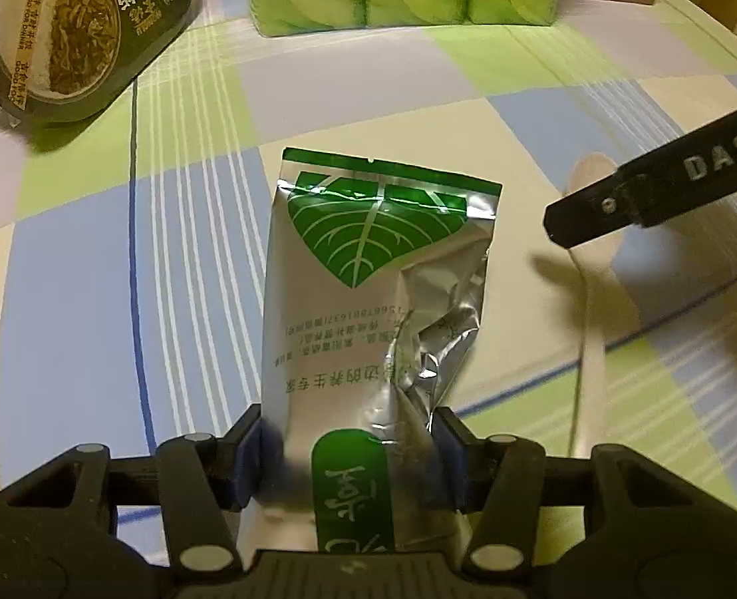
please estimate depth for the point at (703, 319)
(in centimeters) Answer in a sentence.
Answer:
The distance between the lens and the point at (703, 319) is 20.6 cm.
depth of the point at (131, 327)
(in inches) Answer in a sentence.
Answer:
Seen from the camera, the point at (131, 327) lies at a depth of 7.6 in.
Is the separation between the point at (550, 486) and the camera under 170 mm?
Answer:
Yes
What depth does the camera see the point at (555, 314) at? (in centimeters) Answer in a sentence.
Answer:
The point at (555, 314) sits 20.5 cm from the camera.
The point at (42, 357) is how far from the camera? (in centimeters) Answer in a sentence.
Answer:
The depth of the point at (42, 357) is 18.2 cm.
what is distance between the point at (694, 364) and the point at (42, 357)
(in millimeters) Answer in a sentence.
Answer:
The estimated distance from the point at (42, 357) to the point at (694, 364) is 292 mm.
